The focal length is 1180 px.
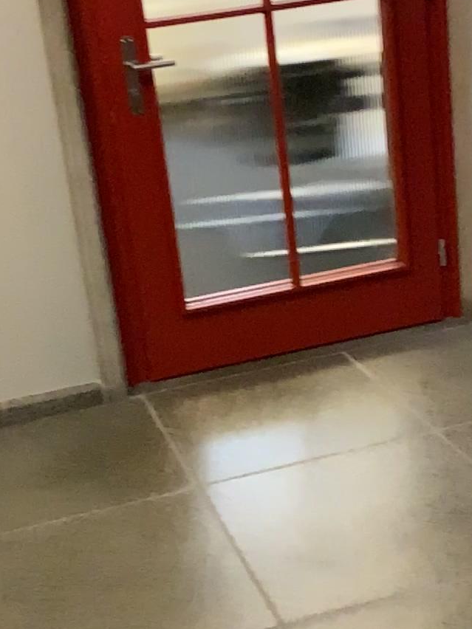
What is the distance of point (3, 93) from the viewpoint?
3.34 metres

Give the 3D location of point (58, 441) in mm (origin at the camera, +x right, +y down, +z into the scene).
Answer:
(-512, 369, 3417)

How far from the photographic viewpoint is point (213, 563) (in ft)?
8.80

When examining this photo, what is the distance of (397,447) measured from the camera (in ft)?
10.2

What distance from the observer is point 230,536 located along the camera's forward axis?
2795mm

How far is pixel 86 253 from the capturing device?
3.52 metres

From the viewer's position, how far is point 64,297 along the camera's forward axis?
3566 millimetres

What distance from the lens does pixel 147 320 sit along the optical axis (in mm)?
3687

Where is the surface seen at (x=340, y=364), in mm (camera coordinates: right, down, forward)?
(334, 158, 3727)

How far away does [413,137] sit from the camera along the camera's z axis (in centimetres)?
380

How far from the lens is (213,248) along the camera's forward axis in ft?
12.2

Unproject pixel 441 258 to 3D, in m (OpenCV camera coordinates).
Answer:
(0.69, -0.19, 3.94)
